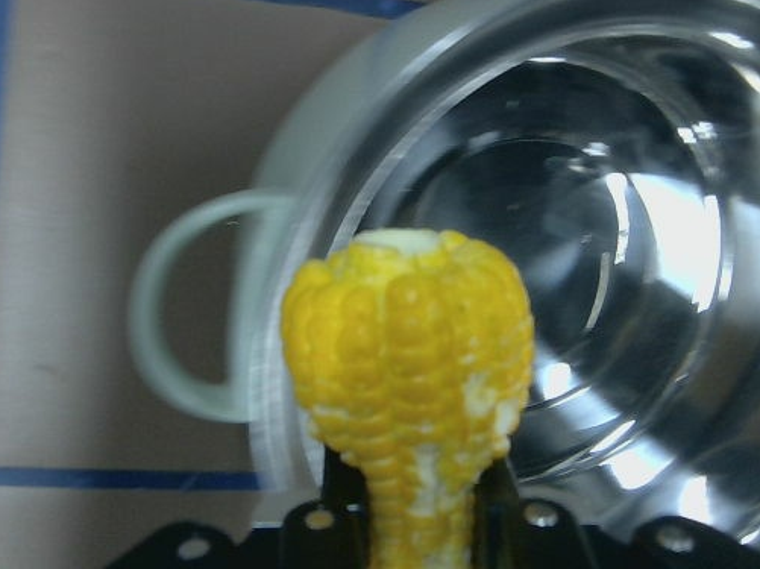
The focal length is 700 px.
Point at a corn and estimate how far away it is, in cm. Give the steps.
Position in the image: (407, 330)
Edges: (298, 399), (525, 399)
Span in the image = 525 − 298 = 227 px
Real span ≈ 4.6 cm
Depth = focal length × real span ÷ span in the image = 700 × 4.6 ÷ 227 = 14.2 cm
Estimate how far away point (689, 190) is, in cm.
31.1
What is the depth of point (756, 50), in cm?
23.4
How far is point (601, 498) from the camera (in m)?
0.31
